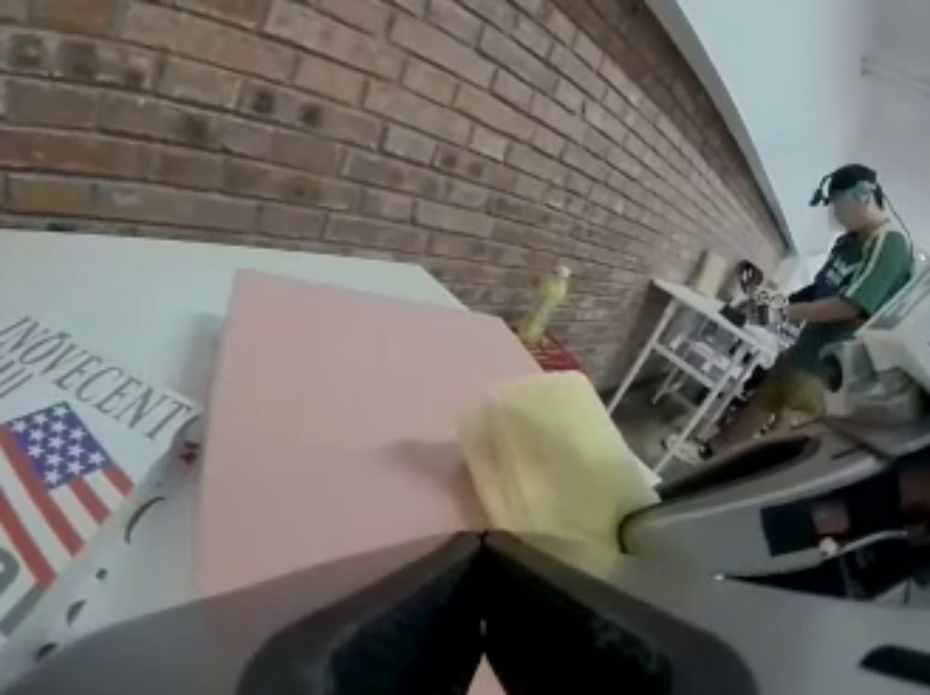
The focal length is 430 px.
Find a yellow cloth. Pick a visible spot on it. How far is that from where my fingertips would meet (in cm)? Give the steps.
Where the fingertips would meet: at (504, 520), depth ~ 11.0 cm
Yellow cloth: at (552, 470), depth ~ 17.7 cm
Ahead = object depth - fingertip depth = 17.7 - 11.0 = 6.7 cm
Right of the fingertips ~ 2.5 cm
Down from the fingertips ~ 1.0 cm
Distance = sqrt(ahead**2 + right**2 + down**2) = sqrt(6.7**2 + 2.5**2 + 1.0**2) = 7.2 cm
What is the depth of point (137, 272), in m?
0.317
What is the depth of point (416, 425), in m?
0.230
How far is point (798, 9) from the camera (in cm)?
111.8
